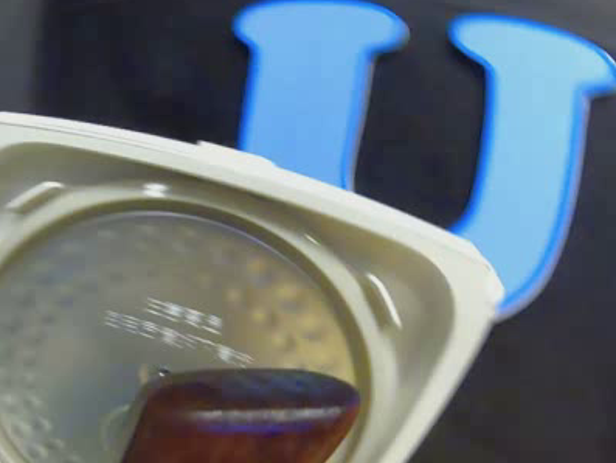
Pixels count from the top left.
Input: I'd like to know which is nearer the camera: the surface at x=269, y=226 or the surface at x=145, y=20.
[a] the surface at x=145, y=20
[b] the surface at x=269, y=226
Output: [b]
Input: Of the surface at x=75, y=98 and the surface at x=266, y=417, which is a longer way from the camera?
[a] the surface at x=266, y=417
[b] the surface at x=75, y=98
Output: [b]
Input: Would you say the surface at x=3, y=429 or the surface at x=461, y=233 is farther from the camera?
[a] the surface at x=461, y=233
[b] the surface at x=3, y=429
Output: [a]
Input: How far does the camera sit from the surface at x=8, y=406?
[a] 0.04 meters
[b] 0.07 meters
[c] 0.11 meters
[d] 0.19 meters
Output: [d]
